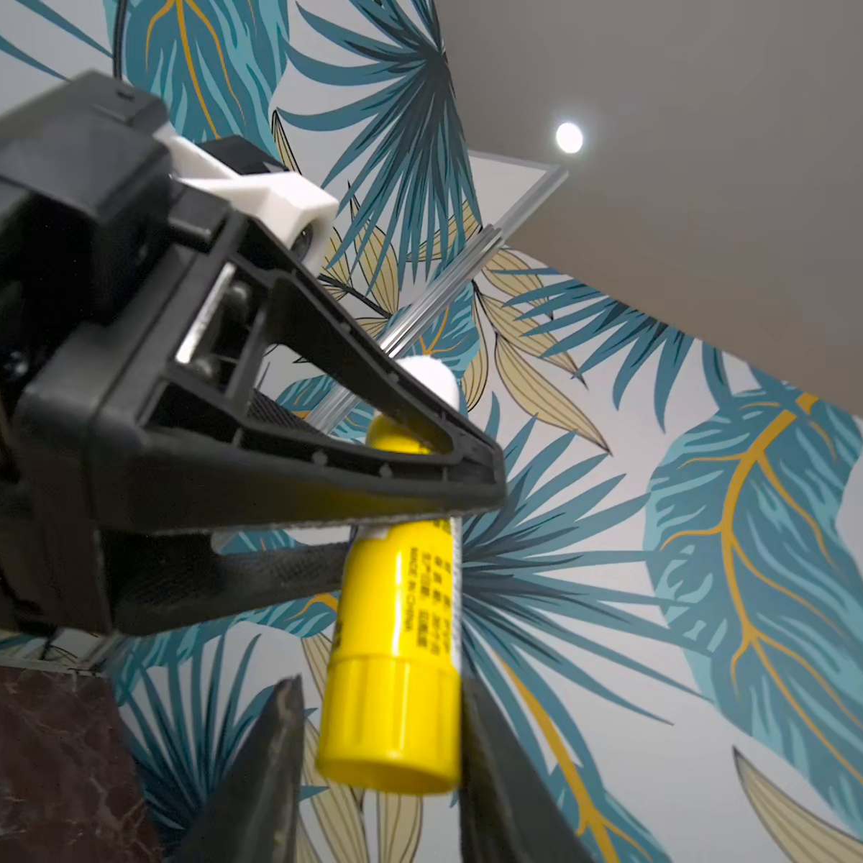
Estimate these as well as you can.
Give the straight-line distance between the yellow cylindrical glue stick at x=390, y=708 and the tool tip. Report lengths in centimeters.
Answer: 2.1 cm
